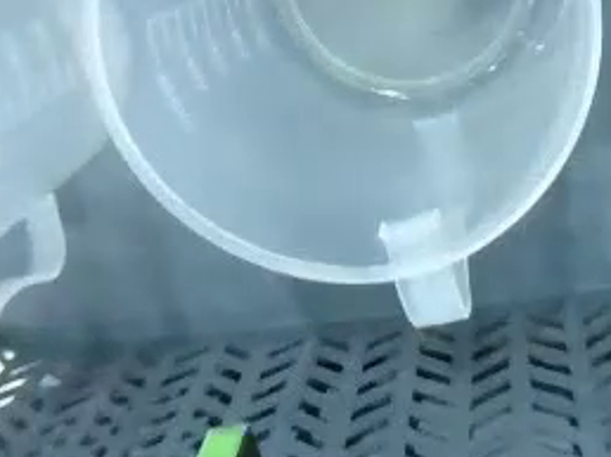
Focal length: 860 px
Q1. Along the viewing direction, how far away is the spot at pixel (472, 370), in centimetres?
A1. about 25.8 cm

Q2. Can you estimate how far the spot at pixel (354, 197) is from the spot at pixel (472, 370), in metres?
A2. about 0.092 m

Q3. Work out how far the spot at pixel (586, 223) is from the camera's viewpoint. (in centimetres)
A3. about 26.6 cm

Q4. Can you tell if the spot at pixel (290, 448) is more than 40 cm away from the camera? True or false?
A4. false

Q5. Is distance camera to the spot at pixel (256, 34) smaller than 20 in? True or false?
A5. true

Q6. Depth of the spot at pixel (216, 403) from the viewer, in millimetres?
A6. about 271 mm

